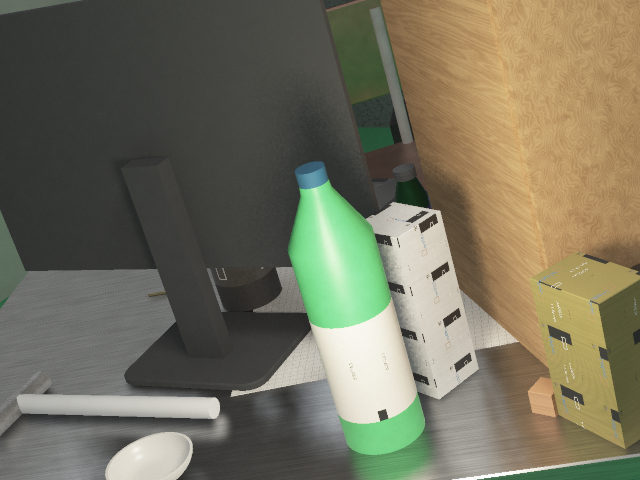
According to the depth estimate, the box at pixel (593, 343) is 1.06m from the camera.
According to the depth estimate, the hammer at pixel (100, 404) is 1.40m from the camera.
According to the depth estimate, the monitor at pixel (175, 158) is 1.36m from the camera.
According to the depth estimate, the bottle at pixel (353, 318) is 1.12m from the camera.
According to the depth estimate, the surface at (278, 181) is 1.30m from the camera.
